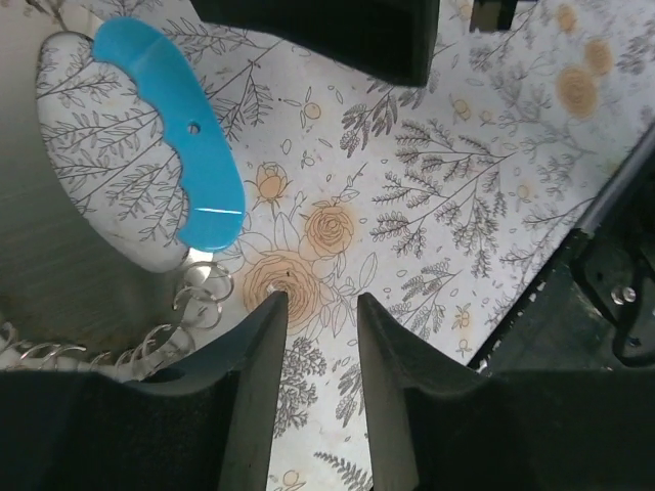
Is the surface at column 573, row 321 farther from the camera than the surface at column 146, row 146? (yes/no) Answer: yes
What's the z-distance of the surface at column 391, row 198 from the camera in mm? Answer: about 225 mm
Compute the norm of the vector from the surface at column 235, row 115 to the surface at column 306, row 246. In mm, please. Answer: about 75 mm
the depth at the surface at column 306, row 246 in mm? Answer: about 205 mm
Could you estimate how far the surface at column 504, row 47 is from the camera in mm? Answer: about 265 mm
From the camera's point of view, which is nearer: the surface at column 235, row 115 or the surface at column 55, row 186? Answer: the surface at column 55, row 186
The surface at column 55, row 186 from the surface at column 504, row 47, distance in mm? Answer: about 277 mm
